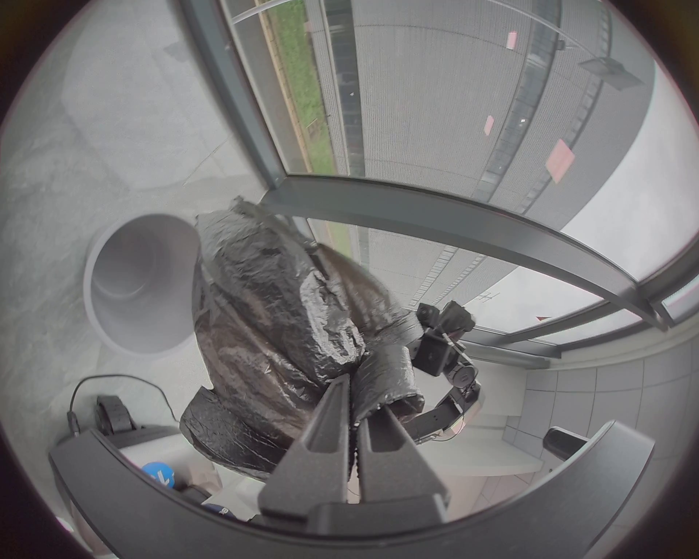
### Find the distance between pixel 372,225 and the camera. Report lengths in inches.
About 23.1 inches

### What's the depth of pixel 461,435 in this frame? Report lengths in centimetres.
About 174.0 centimetres

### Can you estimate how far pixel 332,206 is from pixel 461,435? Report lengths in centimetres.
About 290.4 centimetres

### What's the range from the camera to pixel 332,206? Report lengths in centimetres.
About 58.3 centimetres

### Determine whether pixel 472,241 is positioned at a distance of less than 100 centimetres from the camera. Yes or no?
Yes

